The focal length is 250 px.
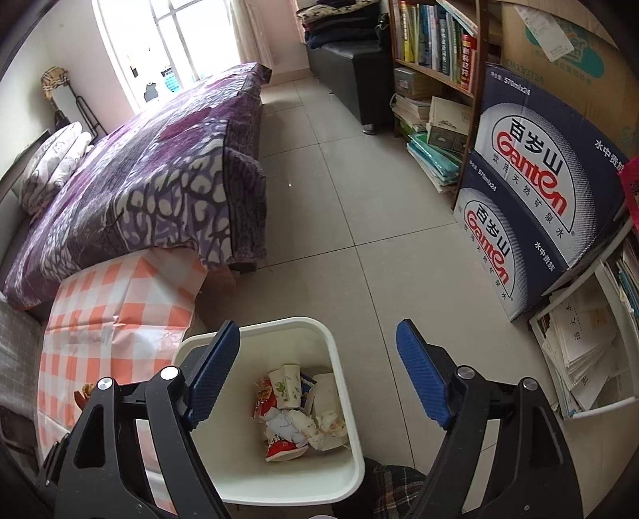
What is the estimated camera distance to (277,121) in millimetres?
1244

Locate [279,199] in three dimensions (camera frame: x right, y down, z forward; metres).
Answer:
(-0.139, -0.212, 0.824)

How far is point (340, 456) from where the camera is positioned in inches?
13.58

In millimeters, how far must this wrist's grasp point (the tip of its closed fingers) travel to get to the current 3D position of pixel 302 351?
252

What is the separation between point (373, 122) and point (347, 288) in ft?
2.439

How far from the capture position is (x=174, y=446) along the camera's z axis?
0.040m

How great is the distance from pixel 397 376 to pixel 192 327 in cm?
40.7

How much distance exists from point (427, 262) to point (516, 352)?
0.337 meters

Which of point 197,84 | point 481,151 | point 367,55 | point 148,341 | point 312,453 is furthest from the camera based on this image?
point 197,84

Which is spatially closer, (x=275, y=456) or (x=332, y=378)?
(x=275, y=456)

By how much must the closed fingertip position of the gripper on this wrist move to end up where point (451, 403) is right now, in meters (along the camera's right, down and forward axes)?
(0.041, 0.009, -0.068)

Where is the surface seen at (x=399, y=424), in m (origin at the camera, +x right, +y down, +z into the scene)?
(0.163, 0.334, 0.401)

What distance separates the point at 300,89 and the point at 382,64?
1159mm

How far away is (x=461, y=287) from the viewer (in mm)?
538

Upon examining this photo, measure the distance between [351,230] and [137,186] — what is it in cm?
56.3

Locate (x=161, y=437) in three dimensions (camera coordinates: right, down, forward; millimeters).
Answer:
(-41, 46, 42)

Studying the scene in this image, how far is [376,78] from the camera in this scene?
0.729 metres

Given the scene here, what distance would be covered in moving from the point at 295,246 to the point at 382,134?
693 mm

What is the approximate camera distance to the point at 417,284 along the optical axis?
1.861 ft

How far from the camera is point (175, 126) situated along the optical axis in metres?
0.564

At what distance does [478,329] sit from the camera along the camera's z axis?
47.2 centimetres

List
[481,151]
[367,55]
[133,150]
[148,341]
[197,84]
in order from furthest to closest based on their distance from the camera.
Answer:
1. [197,84]
2. [367,55]
3. [133,150]
4. [481,151]
5. [148,341]

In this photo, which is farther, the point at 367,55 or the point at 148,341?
the point at 367,55

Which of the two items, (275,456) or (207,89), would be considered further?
(207,89)

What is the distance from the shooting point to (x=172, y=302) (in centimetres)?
36.5

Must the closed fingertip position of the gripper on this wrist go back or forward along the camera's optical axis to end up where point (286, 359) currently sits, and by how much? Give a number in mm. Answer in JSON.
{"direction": "forward", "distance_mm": 258}

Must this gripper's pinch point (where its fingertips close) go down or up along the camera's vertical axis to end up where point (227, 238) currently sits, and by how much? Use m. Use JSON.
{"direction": "up", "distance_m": 0.081}
